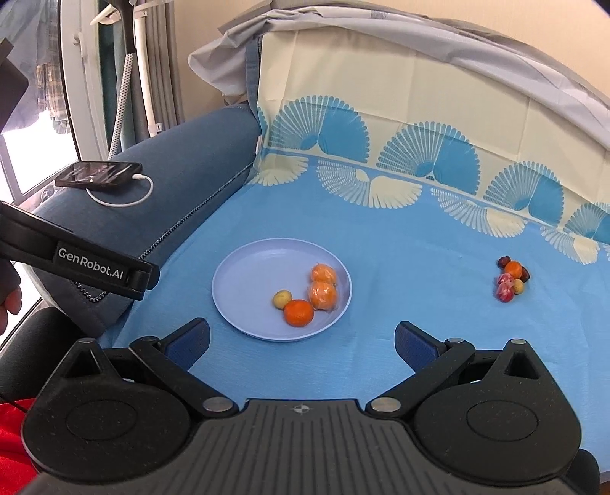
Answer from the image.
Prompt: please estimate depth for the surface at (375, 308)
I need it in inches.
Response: 15.7 inches.

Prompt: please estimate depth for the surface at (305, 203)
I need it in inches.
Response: 24.5 inches.

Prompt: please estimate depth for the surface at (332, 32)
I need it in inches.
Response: 21.8 inches.

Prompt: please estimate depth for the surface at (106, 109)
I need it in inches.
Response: 29.1 inches.

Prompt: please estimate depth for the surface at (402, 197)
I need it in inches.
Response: 25.3 inches.

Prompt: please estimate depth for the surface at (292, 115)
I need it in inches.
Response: 26.7 inches.

